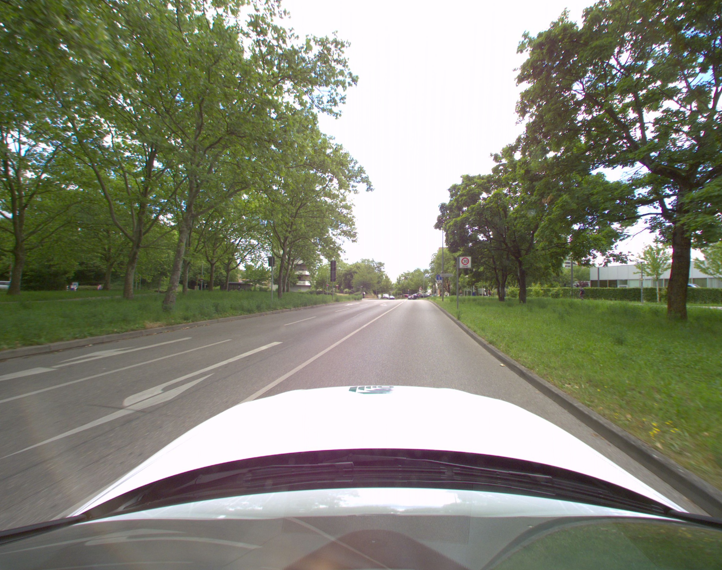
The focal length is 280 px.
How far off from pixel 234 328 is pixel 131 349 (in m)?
3.36

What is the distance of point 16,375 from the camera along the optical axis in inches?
189

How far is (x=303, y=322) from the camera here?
37.2 feet

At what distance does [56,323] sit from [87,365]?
110 inches

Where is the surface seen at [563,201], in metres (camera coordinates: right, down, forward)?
(6.32, -2.57, 8.41)

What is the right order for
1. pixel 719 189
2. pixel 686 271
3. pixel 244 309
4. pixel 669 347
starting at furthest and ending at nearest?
pixel 244 309, pixel 686 271, pixel 719 189, pixel 669 347

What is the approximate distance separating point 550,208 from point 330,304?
1749 cm

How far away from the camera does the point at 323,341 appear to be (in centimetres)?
750

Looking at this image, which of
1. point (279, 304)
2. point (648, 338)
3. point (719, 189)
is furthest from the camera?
point (279, 304)

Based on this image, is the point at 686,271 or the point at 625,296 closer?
the point at 686,271

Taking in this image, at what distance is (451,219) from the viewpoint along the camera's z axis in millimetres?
19419

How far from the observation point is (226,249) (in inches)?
1528

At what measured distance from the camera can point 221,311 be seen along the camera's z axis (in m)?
12.2

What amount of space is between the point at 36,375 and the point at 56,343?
2.54 metres

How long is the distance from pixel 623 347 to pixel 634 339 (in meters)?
1.15

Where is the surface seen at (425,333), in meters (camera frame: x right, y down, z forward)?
(2.00, 1.49, 8.50)

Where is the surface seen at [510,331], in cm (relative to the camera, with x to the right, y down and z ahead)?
(411, 127, 750)

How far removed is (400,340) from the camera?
7606 millimetres

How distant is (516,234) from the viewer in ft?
60.9

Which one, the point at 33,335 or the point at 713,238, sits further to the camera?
the point at 33,335

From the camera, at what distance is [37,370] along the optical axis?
505cm

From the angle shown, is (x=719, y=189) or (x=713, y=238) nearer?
(x=713, y=238)

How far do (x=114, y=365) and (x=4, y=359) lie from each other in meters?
2.51
